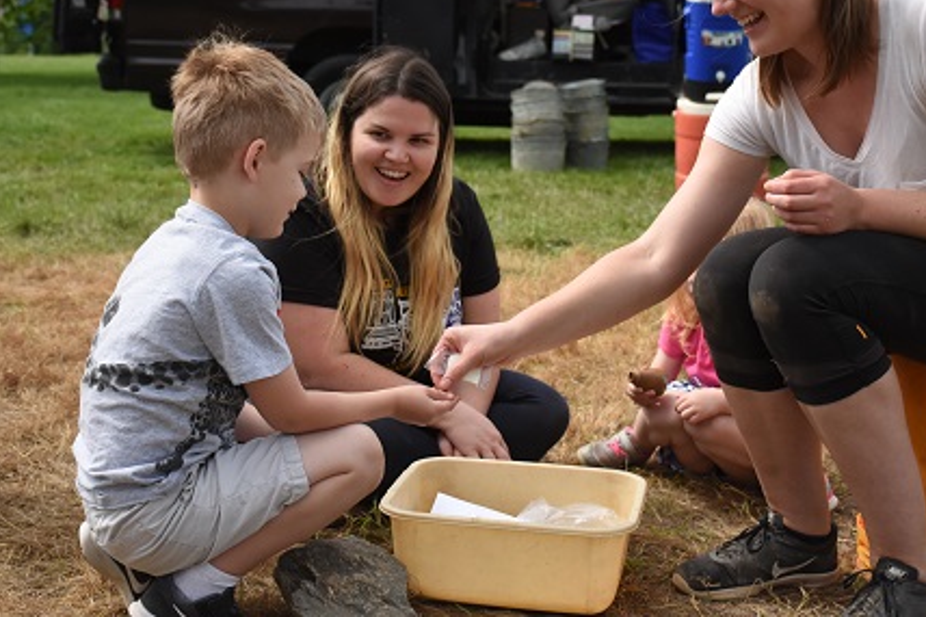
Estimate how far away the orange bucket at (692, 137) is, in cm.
513.3
